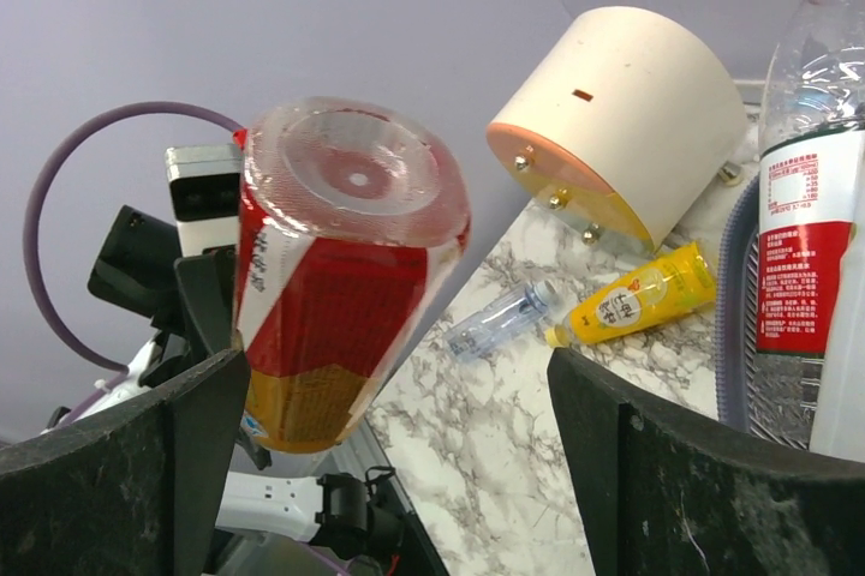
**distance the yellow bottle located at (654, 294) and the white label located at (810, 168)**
about 0.365 metres

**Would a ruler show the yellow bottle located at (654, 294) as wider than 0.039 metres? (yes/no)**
yes

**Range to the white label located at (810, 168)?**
about 0.209 metres

